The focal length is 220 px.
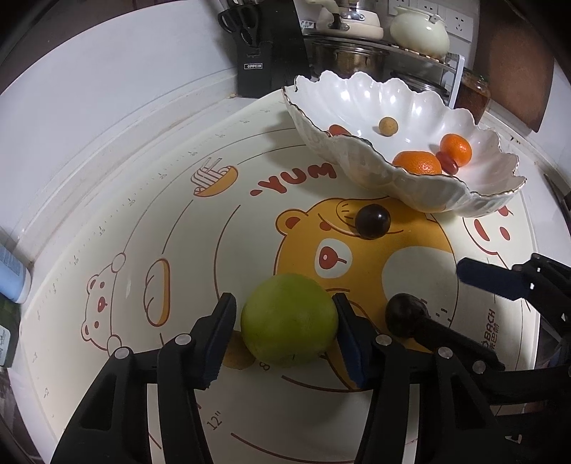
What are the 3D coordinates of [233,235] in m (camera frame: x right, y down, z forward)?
(-0.039, -0.006, 0.170)

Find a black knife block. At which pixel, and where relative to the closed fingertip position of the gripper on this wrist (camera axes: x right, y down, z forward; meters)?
[264, 53], offset (-0.033, -0.371, 0.152)

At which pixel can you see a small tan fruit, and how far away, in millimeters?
[237,351], 103 millimeters

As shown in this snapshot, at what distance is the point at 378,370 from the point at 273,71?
0.43 metres

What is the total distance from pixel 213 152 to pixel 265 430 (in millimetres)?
279

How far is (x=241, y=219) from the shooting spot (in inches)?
7.07

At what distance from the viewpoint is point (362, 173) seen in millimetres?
140

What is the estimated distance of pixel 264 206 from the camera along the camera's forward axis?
0.19m

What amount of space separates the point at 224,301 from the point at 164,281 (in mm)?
75

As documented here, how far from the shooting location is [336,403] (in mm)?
99

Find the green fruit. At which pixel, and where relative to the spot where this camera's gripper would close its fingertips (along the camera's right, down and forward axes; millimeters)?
(289, 319), offset (3, -3, -43)

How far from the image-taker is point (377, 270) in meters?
0.15

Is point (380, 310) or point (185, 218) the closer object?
point (380, 310)

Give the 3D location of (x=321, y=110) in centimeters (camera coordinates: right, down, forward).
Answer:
(4.7, -16.4, 23.5)

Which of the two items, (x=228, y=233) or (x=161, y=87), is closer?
(x=228, y=233)

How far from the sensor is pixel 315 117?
22.3 centimetres

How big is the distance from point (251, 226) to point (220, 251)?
0.03 meters

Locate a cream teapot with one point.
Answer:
(419,30)

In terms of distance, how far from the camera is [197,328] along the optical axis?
86 millimetres

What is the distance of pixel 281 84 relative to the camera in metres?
0.34

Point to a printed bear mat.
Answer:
(178, 221)

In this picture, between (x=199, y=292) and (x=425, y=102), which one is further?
(x=425, y=102)
